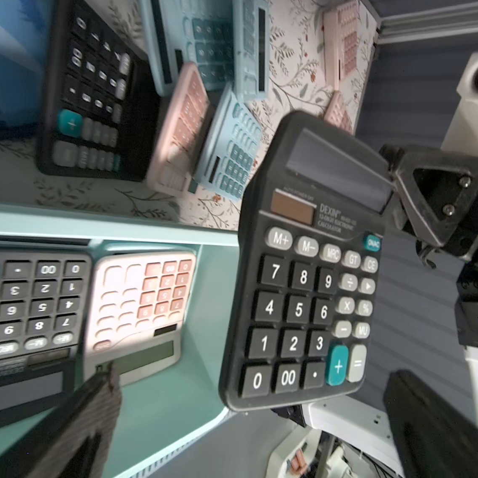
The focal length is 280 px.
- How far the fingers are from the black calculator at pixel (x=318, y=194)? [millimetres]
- 99 millimetres
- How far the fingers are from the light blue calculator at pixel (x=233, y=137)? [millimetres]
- 329 millimetres
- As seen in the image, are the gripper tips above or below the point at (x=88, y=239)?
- below
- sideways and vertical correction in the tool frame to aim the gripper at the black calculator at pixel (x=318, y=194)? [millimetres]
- right by 39 millimetres; up by 31 millimetres
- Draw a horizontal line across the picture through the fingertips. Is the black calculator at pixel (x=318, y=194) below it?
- no
